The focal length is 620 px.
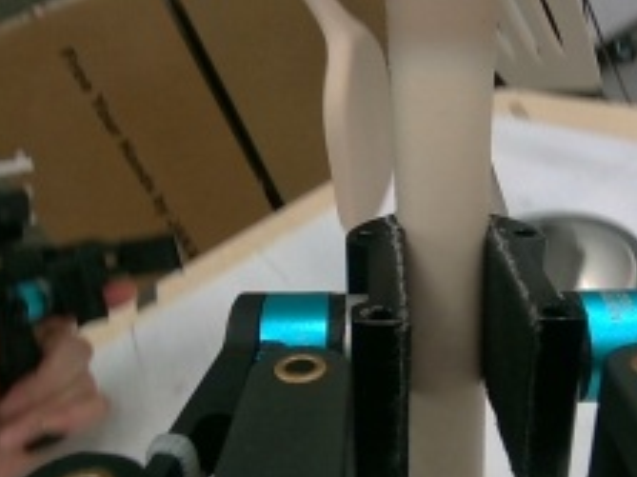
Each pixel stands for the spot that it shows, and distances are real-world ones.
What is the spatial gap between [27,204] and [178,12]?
64.78 inches

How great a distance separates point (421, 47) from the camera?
0.078 meters

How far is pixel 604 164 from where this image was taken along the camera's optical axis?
42.9 centimetres

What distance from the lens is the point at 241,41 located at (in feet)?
6.255

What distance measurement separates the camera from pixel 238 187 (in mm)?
2046

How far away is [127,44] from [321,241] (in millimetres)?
1535

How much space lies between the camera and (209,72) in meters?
1.935

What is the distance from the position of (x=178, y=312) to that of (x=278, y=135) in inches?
61.08

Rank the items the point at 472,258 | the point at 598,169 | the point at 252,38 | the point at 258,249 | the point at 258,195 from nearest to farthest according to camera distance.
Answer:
1. the point at 472,258
2. the point at 598,169
3. the point at 258,249
4. the point at 252,38
5. the point at 258,195

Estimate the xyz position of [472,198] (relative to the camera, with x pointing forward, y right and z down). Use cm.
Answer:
(8.4, 2.1, -0.5)

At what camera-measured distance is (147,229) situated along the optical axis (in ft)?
6.595

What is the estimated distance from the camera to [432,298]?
0.296ft

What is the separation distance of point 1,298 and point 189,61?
168.4 cm

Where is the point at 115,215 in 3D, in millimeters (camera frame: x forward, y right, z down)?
(1971, -614, -70)

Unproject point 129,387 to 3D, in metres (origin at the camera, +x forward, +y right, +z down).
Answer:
(0.453, -0.132, 0.105)

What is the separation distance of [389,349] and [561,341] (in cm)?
2.0

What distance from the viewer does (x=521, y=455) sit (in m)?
0.077

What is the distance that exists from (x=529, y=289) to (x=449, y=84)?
28mm

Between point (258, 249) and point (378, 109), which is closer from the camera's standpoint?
point (378, 109)

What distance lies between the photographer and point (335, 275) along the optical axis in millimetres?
457

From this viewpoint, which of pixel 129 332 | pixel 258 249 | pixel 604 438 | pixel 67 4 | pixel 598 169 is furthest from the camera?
pixel 67 4

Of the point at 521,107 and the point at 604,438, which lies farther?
the point at 521,107

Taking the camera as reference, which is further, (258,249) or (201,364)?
(258,249)
